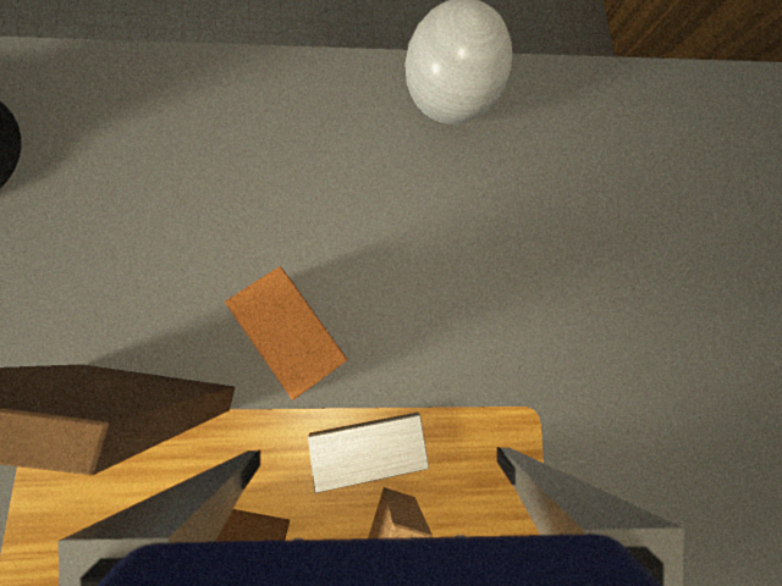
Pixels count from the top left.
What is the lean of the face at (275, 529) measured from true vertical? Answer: Around 0°.
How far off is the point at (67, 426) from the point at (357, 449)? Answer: Around 132 mm.
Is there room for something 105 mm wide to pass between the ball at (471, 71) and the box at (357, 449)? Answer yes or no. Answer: Yes.
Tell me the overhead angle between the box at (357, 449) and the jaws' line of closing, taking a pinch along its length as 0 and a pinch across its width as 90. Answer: Around 9°.
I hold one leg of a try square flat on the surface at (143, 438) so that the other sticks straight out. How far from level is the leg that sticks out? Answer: Around 0°.
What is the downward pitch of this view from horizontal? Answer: Around 78°.
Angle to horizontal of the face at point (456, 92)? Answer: Around 68°.
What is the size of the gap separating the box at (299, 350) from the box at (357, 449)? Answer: Around 22 mm.
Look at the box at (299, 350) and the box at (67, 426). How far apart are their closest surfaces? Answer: Around 27 mm.
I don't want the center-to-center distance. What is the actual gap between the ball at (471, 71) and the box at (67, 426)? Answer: Around 207 mm.
